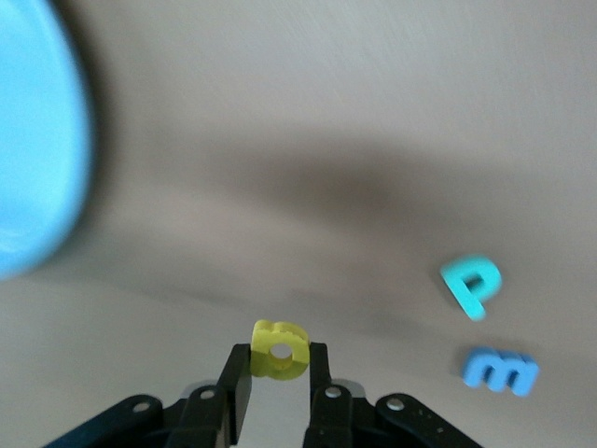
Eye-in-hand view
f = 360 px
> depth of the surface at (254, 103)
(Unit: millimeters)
174 mm.
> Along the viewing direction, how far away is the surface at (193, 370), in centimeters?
23.8 cm.
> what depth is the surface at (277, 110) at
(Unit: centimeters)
17.4 cm.
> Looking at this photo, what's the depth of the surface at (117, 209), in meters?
0.201 m.
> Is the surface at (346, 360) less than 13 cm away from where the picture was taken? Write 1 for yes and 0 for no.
0
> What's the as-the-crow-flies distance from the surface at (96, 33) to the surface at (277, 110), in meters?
0.093 m.
